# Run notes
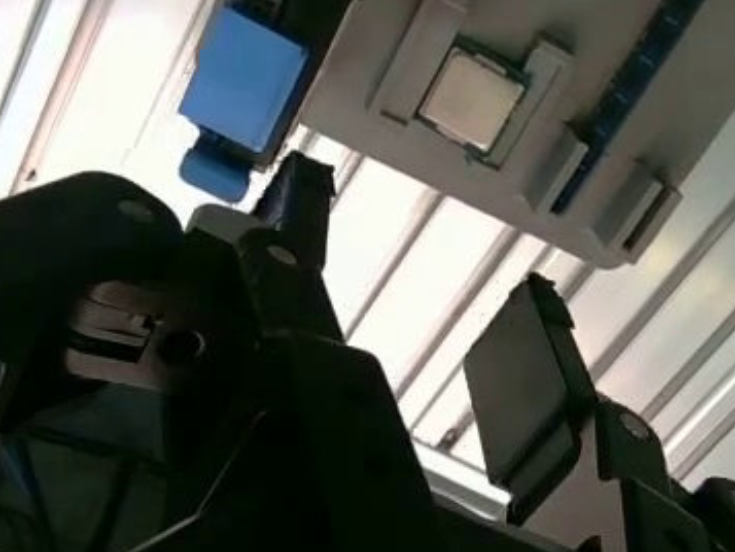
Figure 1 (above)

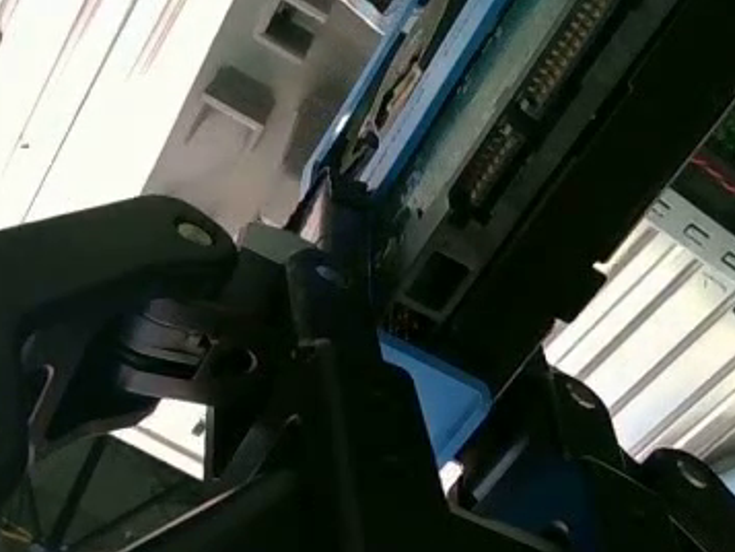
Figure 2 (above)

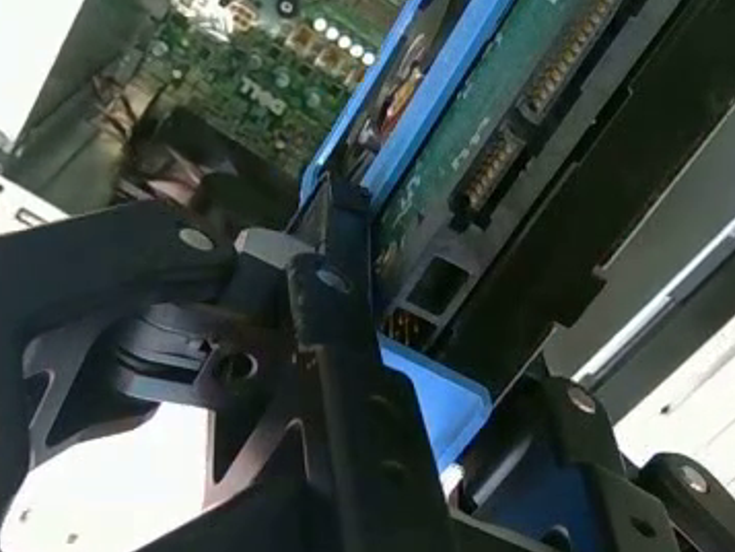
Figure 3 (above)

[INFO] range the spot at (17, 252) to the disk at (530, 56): 3.0 in.
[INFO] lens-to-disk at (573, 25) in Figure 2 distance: 4.5 in.
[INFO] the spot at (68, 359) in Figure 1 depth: 3.9 in.
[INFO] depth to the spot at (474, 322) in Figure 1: 15.5 in.
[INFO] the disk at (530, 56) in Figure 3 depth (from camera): 4.9 in.
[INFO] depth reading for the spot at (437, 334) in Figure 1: 15.6 in.
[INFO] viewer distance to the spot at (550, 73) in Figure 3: 4.7 in.
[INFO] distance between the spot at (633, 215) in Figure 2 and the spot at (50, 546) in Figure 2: 60.6 in.
